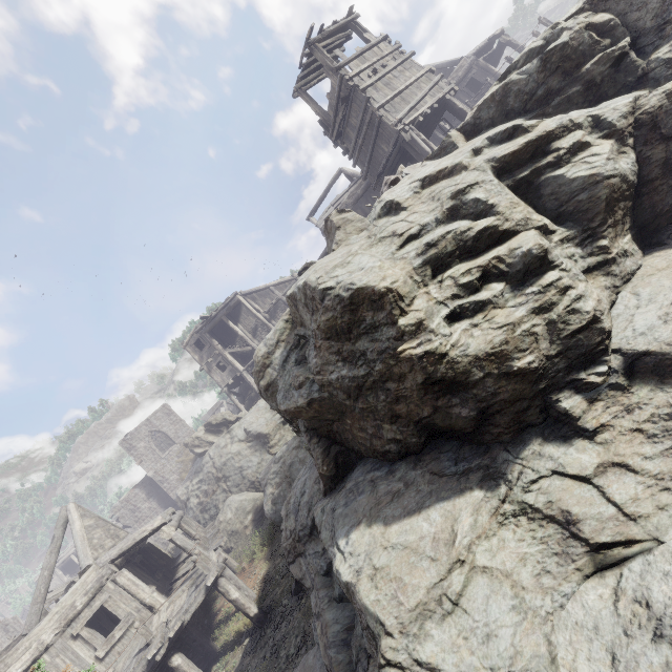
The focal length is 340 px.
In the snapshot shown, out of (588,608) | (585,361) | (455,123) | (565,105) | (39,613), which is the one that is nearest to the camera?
(588,608)

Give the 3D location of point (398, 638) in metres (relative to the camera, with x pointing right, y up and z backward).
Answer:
(0.72, -3.47, -3.85)

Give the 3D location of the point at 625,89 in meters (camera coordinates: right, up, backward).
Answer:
(4.78, 4.07, -5.55)

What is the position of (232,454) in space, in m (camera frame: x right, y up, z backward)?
(-7.44, -8.50, -24.17)

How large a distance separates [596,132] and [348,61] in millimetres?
12739

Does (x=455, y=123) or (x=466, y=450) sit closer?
(x=466, y=450)

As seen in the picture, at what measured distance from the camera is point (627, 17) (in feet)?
18.3

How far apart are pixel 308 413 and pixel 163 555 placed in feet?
68.5

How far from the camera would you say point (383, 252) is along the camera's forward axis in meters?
5.39

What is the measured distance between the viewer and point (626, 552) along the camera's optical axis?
138 inches

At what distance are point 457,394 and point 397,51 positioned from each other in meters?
16.9

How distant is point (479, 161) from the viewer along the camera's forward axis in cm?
536

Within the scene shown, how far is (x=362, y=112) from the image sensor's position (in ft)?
47.1

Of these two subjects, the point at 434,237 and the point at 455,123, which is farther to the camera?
the point at 455,123

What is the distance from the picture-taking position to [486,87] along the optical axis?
70.0 ft

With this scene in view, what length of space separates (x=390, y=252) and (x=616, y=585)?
186 inches

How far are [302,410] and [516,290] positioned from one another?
159 inches

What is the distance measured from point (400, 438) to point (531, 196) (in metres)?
4.29

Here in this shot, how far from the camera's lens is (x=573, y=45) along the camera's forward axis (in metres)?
5.66

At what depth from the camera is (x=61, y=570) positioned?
49500mm

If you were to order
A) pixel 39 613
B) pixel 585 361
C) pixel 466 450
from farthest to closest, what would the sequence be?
pixel 39 613, pixel 466 450, pixel 585 361

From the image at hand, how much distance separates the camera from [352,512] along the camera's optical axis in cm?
543

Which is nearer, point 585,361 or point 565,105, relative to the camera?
point 585,361
